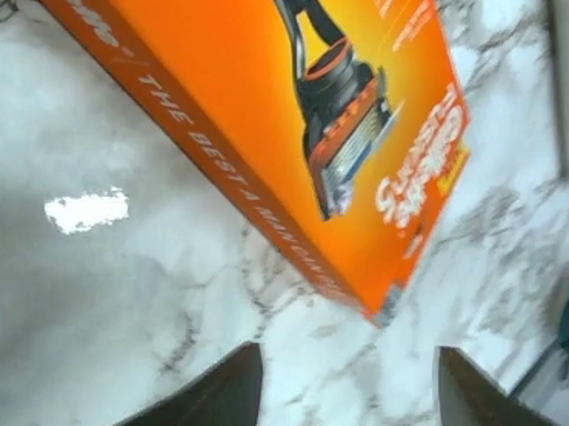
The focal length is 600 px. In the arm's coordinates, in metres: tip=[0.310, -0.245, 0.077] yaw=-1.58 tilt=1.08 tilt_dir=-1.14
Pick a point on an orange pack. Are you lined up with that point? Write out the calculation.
Orange pack: pixel (272, 34)
Spot straight below the gripper: (172, 298)
Error right in the picture ≈ 0.024 m
Error up in the picture ≈ 0.071 m
Picture right, in the arm's axes = (cos(yaw), sin(yaw)) = (cos(-1.58), sin(-1.58)) = (-0.009, -1.000)
Picture up, in the arm's axes = (-sin(yaw), cos(yaw)) = (1.000, -0.009)
Move = error right × picture right + error up × picture up = 0.024 × (-0.009, -1.000) + 0.071 × (1.000, -0.009) = (0.071, -0.025) m
New position = tip + move = (0.310, -0.245) + (0.071, -0.025) = (0.381, -0.270) m
Length of the move = √(0.071² + (-0.025)²) = 0.075 m
Lined up (within 0.02 m)? 0.075 ≥ 0.02, so no
